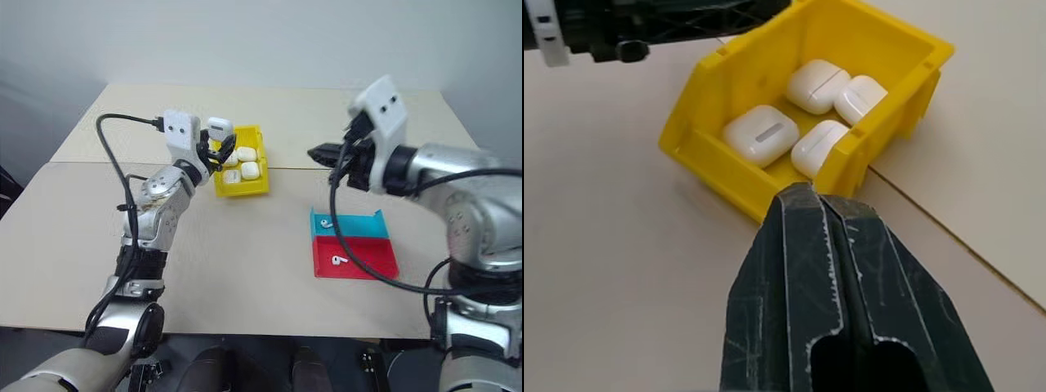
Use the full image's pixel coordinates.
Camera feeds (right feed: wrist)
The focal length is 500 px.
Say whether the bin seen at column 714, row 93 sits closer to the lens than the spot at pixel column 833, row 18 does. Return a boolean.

True

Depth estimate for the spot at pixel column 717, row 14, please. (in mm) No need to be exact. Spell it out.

Two hundred forty-five millimetres

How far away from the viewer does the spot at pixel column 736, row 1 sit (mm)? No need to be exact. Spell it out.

Two hundred forty-four millimetres

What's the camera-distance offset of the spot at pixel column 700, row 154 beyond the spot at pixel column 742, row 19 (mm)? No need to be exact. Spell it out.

Fifty-six millimetres

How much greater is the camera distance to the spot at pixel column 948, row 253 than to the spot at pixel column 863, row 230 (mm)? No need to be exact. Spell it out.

Two hundred fifty-eight millimetres

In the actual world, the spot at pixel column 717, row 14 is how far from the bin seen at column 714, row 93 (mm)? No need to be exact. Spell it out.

Sixty-eight millimetres

